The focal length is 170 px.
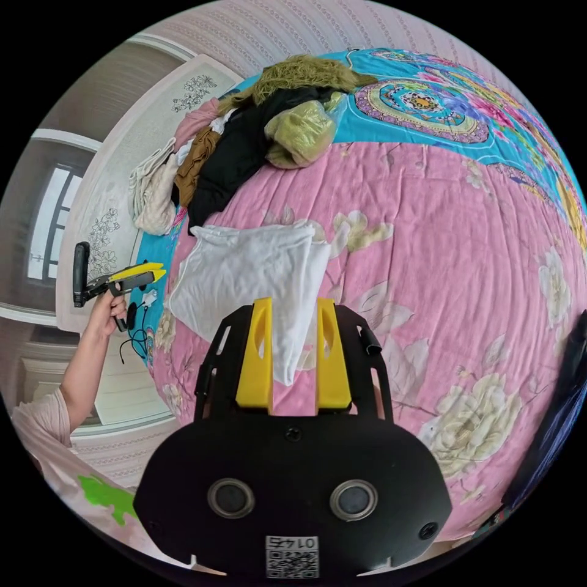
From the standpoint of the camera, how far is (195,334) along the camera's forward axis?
35.2cm

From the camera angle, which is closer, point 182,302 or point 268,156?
point 268,156

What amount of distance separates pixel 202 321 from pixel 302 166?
0.359m

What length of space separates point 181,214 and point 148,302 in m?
0.357

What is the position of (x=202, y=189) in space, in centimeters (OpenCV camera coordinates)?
(-21.8, -26.6, 32.3)

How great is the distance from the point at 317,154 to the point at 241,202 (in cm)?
18.0

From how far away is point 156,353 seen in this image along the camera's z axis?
1.544 feet

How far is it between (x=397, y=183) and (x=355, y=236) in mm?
106

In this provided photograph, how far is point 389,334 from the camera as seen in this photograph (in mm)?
175

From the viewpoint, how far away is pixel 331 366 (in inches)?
2.81

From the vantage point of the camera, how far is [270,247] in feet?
0.856

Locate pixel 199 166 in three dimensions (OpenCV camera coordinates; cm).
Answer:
(-26.6, -37.8, 34.6)

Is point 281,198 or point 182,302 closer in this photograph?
point 281,198

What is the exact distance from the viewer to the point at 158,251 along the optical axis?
21.66 inches

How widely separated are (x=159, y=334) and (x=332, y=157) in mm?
675

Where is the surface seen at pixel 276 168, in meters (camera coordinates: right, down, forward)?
(-0.035, -0.268, 0.285)

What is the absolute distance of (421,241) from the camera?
16.6 cm

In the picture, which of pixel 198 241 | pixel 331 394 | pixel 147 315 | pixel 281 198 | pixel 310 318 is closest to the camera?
pixel 331 394

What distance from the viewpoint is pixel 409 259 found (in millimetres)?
173

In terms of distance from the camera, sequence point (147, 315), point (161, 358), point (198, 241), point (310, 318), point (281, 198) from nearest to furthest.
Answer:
point (310, 318) → point (281, 198) → point (198, 241) → point (161, 358) → point (147, 315)

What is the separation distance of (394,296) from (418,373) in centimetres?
9.8

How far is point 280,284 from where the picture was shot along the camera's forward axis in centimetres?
24.9

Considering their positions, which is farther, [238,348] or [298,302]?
[298,302]
